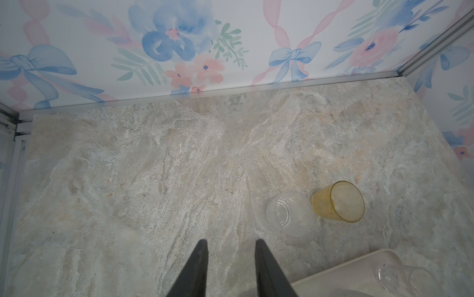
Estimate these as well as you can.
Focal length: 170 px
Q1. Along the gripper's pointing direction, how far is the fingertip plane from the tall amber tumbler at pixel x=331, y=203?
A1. Something like 6.9 inches.

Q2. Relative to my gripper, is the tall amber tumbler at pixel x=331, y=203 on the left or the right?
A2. Right, no doubt.

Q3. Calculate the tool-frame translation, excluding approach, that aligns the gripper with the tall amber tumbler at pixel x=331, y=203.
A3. Go 7.2 inches to the right and 5.3 inches down.

